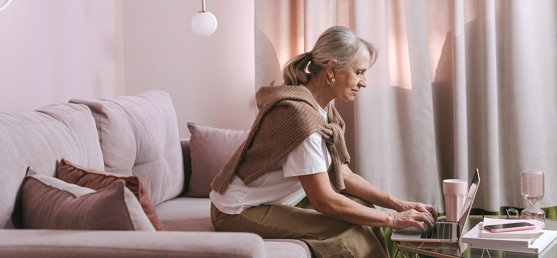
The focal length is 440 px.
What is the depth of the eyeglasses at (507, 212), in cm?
150.1
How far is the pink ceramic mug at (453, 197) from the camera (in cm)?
144.8
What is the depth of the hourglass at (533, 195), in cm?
147.0
